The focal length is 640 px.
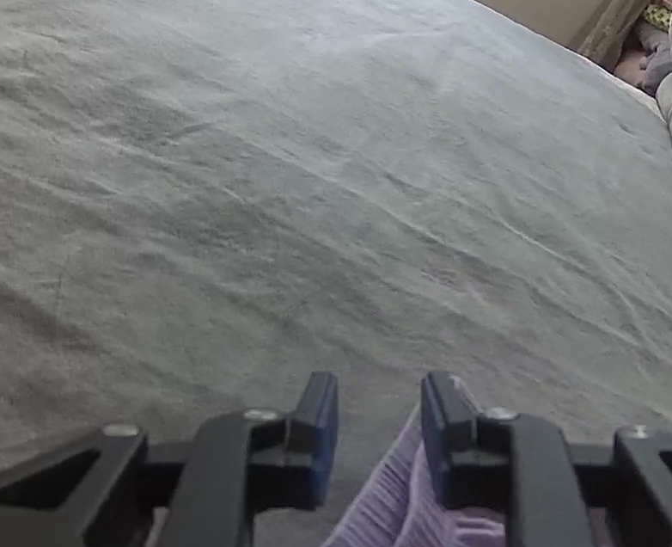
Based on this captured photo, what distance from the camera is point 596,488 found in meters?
0.094

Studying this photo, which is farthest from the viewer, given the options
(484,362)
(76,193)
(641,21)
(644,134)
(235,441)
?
(641,21)

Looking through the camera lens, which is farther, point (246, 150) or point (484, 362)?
point (246, 150)

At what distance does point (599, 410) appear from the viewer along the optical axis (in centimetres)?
29.2

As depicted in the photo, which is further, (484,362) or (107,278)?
(484,362)

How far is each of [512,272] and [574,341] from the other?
0.180ft

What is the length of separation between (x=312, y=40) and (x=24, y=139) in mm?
357

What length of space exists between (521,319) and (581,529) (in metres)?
0.265

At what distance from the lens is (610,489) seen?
0.306ft

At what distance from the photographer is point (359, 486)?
196 millimetres

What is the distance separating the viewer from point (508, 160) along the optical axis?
1.706 ft

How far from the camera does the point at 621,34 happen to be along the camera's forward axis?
2026 millimetres

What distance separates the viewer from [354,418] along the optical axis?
225 millimetres

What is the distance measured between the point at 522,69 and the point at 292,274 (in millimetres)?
718

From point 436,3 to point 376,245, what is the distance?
0.855 m

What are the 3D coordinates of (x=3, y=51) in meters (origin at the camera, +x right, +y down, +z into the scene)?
(-0.194, -0.124, 0.319)

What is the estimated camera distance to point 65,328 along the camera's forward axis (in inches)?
7.87

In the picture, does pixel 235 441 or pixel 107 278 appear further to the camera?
pixel 107 278

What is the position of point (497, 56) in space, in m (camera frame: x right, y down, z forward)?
(0.229, -0.310, 0.864)

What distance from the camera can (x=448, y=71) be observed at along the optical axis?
67.0 centimetres

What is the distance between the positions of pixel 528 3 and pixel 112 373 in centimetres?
239.0

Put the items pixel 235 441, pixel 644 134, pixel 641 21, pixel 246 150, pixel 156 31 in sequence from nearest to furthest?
pixel 235 441 < pixel 246 150 < pixel 156 31 < pixel 644 134 < pixel 641 21

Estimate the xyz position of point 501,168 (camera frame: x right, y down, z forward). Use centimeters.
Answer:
(13.1, -8.3, 49.5)
